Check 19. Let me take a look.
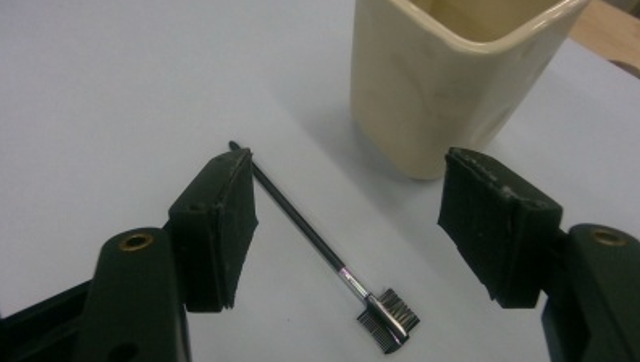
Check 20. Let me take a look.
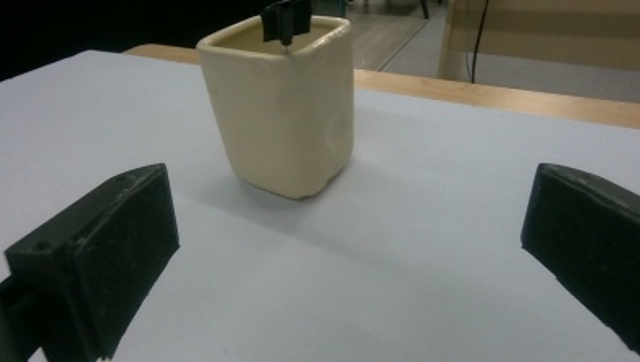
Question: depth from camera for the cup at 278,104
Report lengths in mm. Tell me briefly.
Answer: 207 mm from the camera.

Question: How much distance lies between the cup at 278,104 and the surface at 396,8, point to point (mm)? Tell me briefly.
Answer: Around 3579 mm.

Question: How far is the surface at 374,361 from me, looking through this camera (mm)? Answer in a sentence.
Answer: It's about 167 mm away.

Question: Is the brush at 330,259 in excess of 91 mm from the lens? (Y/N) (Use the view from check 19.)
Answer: Y

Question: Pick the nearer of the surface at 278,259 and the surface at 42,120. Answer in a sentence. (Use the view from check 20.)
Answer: Pretty sure it's the surface at 278,259.

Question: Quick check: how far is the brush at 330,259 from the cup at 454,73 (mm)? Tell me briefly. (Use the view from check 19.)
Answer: Around 119 mm.

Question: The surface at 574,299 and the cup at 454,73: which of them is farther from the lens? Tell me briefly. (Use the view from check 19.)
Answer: the cup at 454,73

